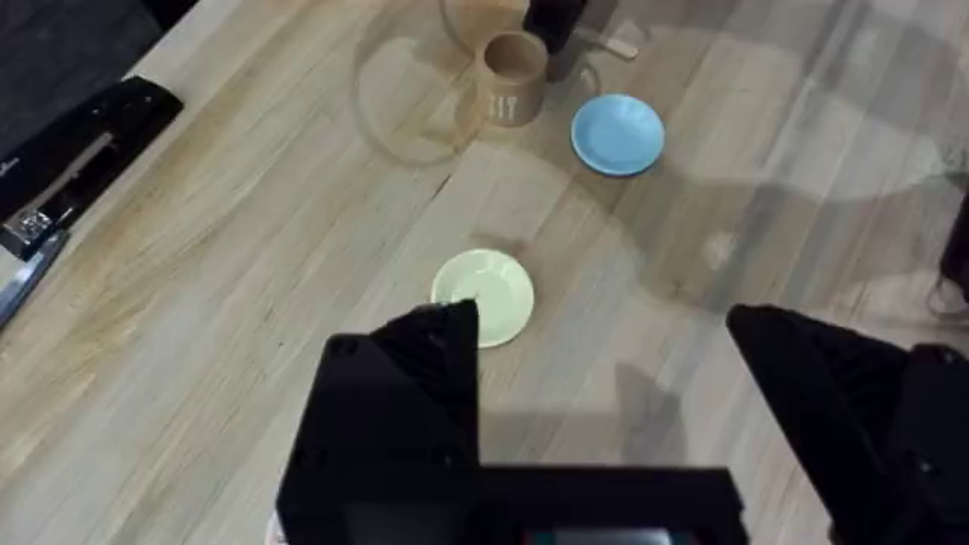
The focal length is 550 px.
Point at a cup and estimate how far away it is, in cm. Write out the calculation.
Pixel: (512, 53)
Edge pixels: (512, 31), (512, 126)
Apparent span = 126 - 31 = 95 px
Physical span ≈ 7.6 cm
Depth = focal length · physical span / apparent span = 550 · 7.6 / 95 = 44.0 cm
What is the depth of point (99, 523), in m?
0.386
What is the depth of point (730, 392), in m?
0.410
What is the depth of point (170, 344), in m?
0.427
